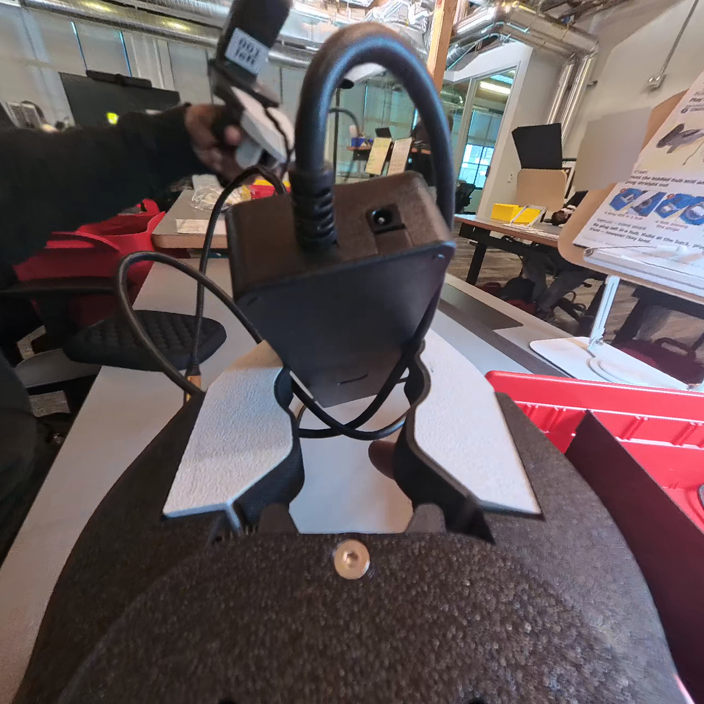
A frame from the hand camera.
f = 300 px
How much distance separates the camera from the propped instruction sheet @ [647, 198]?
approx. 389 millimeters

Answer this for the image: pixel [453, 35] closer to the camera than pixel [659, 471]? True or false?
false

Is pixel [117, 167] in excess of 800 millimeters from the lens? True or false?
false

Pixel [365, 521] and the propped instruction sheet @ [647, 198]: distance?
approx. 530 millimeters

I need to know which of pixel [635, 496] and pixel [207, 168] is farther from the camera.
pixel [207, 168]

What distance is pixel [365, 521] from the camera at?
approx. 230 millimeters

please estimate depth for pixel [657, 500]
approx. 185 millimeters

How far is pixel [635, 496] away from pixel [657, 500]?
approx. 14 millimeters

